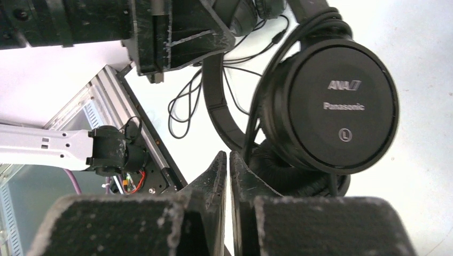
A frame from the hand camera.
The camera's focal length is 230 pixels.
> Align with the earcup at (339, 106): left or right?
Right.
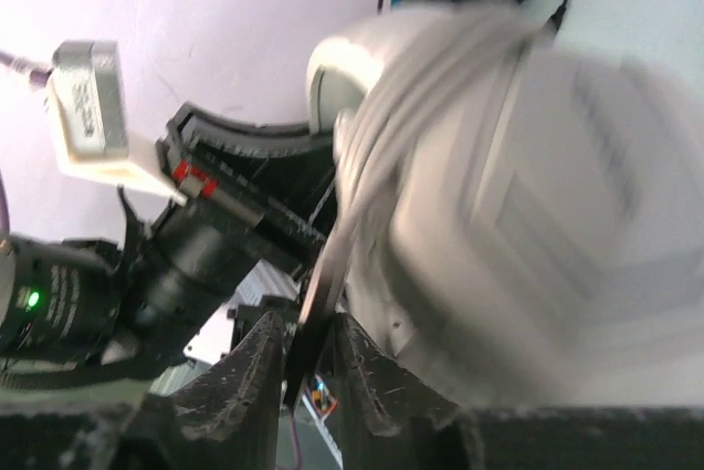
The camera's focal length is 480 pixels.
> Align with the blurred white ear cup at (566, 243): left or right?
Right.
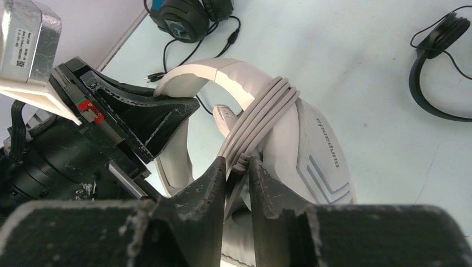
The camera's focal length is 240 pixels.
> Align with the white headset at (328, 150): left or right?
Right.
